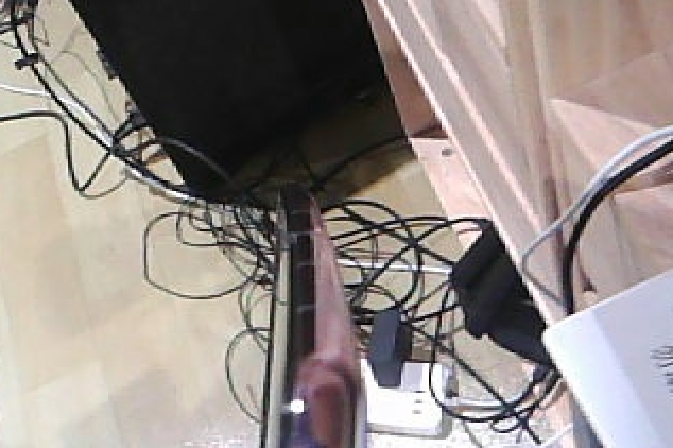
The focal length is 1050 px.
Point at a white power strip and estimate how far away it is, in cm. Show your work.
Location: (406, 408)
Endpoints: (404, 433), (407, 361)
Apparent size = √((407 − 404)² + (433 − 361)²) = 72 px
Physical size ≈ 9.3 cm
Distance from the camera = focal length × physical size ÷ apparent size = 1050 × 9.3 ÷ 72 = 135.6 cm
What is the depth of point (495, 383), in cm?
128.9
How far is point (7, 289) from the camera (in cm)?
161.9
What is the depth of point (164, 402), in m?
1.43
